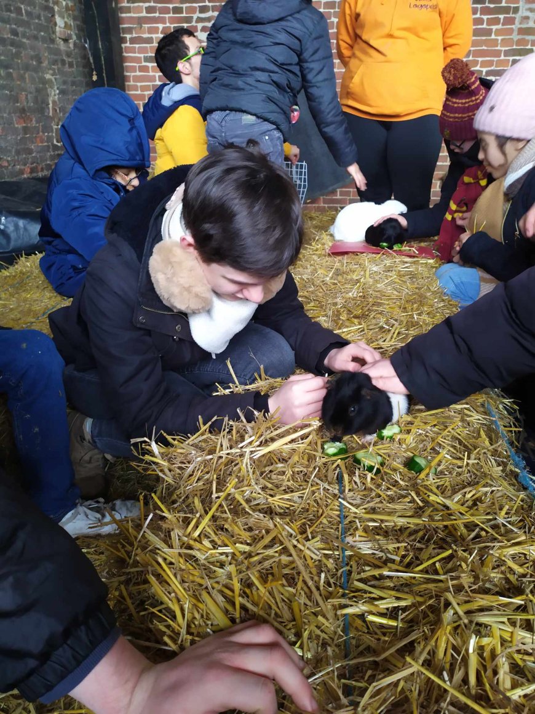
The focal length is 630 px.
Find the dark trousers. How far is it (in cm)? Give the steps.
Location: (397, 157)
Endpoints: (374, 119), (426, 208)
Size in the image = √((426 - 374)² + (208 - 119)²) = 103 px
Actual size ≈ 45.6 cm
Distance from the camera = focal length · actual size / size in the image = 630 · 45.6 / 103 = 278.9 cm
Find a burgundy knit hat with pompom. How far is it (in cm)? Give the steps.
Location: (460, 101)
Endpoints: (458, 141), (462, 60)
Size in the image = √((462 - 458)² + (141 - 60)²) = 81 px
Actual size ≈ 28.6 cm
Distance from the camera = focal length · actual size / size in the image = 630 · 28.6 / 81 = 222.4 cm
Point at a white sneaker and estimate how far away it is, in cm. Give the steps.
Location: (98, 516)
Endpoints: (60, 525), (139, 507)
Size in the image = √((139 - 60)² + (525 - 507)²) = 81 px
Actual size ≈ 17.8 cm
Distance from the camera = focal length · actual size / size in the image = 630 · 17.8 / 81 = 138.4 cm
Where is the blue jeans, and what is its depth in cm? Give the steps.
Location: (184, 380)
Endpoints: (81, 412), (289, 346)
Size in the image = √((289 - 81)² + (412 - 346)²) = 218 px
Actual size ≈ 54.8 cm
Distance from the camera = focal length · actual size / size in the image = 630 · 54.8 / 218 = 158.4 cm
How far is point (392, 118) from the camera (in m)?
2.74
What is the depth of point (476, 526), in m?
1.08
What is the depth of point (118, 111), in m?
2.19
